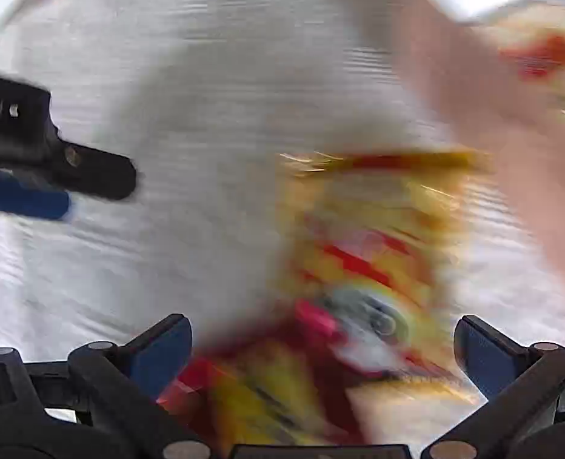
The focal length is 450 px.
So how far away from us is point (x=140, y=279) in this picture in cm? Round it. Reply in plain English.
The distance between the lens and point (x=140, y=279) is 22 cm.
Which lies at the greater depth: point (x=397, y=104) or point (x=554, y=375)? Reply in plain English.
Between point (x=397, y=104) and point (x=554, y=375), the one lying at greater depth is point (x=397, y=104).
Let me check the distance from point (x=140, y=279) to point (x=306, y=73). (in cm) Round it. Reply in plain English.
Taking depth into account, point (x=140, y=279) and point (x=306, y=73) are 14 cm apart.
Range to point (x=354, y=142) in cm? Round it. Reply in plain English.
Point (x=354, y=142) is at a depth of 22 cm.
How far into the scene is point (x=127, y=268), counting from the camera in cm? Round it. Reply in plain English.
From where the picture was taken, point (x=127, y=268) is about 23 cm away.
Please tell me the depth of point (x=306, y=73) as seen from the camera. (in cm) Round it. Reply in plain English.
From the viewpoint of this photo, point (x=306, y=73) is 25 cm away.
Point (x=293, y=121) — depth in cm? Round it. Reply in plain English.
From the viewpoint of this photo, point (x=293, y=121) is 23 cm away.
